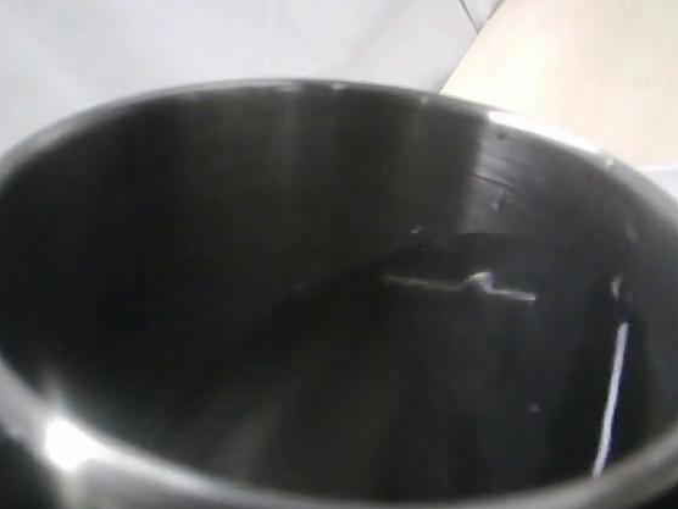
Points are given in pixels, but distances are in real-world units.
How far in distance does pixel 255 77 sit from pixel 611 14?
14.41 inches

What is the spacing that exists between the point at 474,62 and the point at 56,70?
1.529 ft

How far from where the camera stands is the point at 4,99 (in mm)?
382

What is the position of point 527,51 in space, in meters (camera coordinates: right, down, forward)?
(0.202, -0.218, 0.643)

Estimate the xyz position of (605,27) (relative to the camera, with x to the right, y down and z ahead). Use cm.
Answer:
(26.1, -22.3, 58.9)

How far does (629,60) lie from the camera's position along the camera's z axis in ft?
1.737

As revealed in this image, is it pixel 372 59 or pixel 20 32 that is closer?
pixel 20 32

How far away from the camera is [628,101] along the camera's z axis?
49.2 centimetres

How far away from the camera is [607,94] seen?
1.686 feet

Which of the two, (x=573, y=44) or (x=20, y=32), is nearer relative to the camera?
(x=20, y=32)

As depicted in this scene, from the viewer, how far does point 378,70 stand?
625mm

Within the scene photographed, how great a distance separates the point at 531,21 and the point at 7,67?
55.2 cm

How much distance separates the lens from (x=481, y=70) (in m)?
0.673

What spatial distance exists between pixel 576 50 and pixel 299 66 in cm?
27.4

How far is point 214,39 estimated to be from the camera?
0.486 m

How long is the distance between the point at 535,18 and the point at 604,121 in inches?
9.88

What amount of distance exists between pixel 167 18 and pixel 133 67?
51mm

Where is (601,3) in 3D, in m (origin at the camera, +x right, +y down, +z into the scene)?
(0.274, -0.262, 0.625)

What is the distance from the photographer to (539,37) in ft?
2.132

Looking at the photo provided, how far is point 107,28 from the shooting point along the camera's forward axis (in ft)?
1.402

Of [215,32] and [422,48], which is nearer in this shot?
[215,32]
